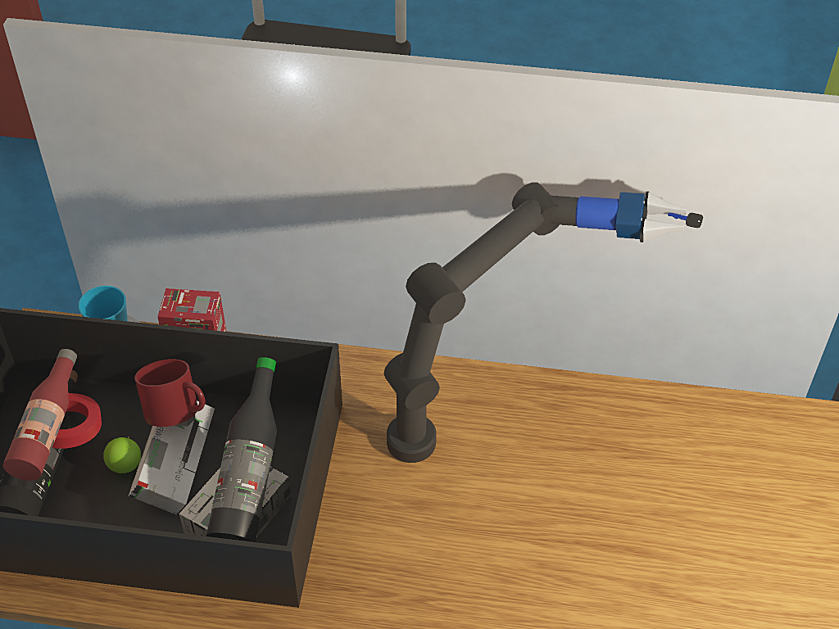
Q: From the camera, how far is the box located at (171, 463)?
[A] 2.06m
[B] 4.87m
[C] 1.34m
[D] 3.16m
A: A
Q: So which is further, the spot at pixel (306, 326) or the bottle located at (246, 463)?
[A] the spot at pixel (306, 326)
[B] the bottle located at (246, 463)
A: A
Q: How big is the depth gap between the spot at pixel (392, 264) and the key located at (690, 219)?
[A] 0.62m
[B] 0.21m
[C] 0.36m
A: C
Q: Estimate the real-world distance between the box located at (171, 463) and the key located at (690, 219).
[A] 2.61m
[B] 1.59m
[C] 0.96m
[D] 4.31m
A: C
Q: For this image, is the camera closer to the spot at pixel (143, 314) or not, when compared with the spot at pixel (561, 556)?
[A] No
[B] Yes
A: A
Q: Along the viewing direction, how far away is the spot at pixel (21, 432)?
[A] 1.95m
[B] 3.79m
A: A
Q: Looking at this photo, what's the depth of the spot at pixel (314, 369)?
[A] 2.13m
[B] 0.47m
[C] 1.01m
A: A
